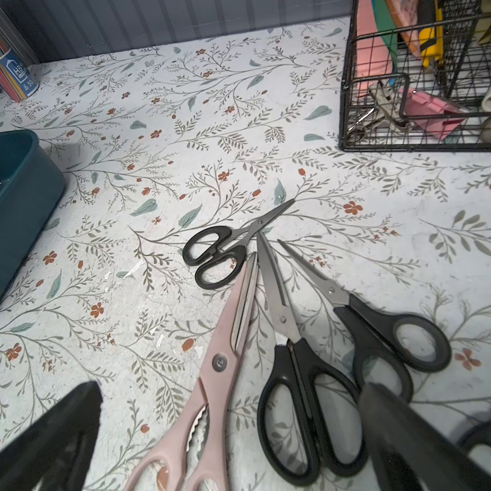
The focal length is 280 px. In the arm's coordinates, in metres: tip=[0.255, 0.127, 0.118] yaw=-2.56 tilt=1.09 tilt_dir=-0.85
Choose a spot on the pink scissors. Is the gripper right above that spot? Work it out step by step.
Pink scissors: pixel (214, 386)
Spot straight below the gripper: (277, 422)
Error right in the image: about -0.044 m
Error up in the image: about 0.021 m
Image right, in the arm's axes = (cos(yaw), sin(yaw)) = (cos(-2.56), sin(-2.56)) = (-0.836, -0.549)
Image up, in the arm's axes = (-sin(yaw), cos(yaw)) = (0.549, -0.836)
Move = error right * image right + error up * image up = -0.044 * (-0.836, -0.549) + 0.021 * (0.549, -0.836) = (0.048, 0.007) m
Target = tip + move = (0.255, 0.127) + (0.048, 0.007) = (0.303, 0.134) m
Length of the move = sqrt(0.048^2 + 0.007^2) = 0.049 m
Lined up (within 0.02 m)? 0.049 >= 0.02, so no
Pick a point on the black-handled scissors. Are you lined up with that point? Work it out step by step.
Black-handled scissors: pixel (225, 234)
Spot straight below the gripper: (277, 422)
Error right in the image: about -0.038 m
Error up in the image: about 0.146 m
Image right, in the arm's axes = (cos(yaw), sin(yaw)) = (cos(-2.56), sin(-2.56)) = (-0.836, -0.549)
Image up, in the arm's axes = (-sin(yaw), cos(yaw)) = (0.549, -0.836)
Move = error right * image right + error up * image up = -0.038 * (-0.836, -0.549) + 0.146 * (0.549, -0.836) = (0.112, -0.101) m
Target = tip + move = (0.255, 0.127) + (0.112, -0.101) = (0.367, 0.026) m
Length of the move = sqrt(0.112^2 + (-0.101)^2) = 0.151 m
Lined up (within 0.02 m)? 0.151 >= 0.02, so no
